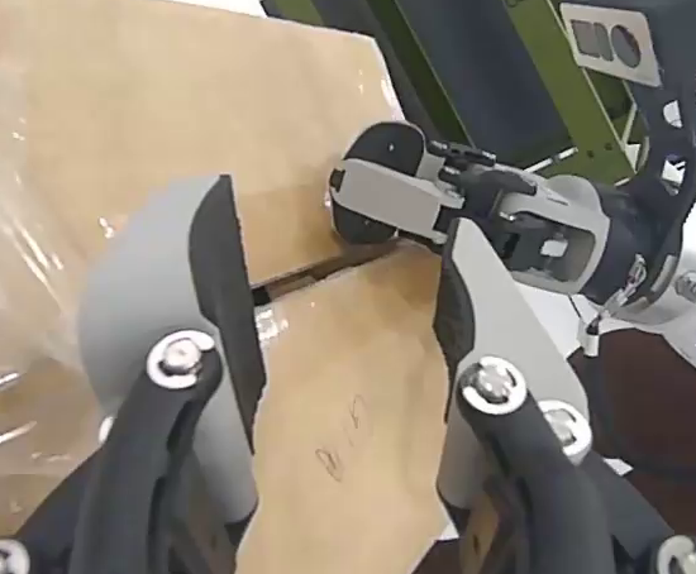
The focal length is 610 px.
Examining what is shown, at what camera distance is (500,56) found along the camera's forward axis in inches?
51.57

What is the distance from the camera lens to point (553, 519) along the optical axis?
0.077 meters

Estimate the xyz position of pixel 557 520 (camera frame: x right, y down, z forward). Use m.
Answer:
(0.026, 0.029, 0.076)

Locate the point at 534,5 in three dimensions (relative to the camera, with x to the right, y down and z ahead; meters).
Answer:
(0.257, -0.386, 0.799)

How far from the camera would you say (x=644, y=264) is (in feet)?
0.995

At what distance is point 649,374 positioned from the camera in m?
0.816

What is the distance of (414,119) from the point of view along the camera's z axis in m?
1.235

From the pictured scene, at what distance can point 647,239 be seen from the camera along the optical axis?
0.978 ft

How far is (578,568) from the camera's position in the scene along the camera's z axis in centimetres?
7.2

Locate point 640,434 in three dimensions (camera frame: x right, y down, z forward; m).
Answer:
(0.394, 0.198, 0.820)

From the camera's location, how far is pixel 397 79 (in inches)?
48.18

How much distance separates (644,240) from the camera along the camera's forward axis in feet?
0.978
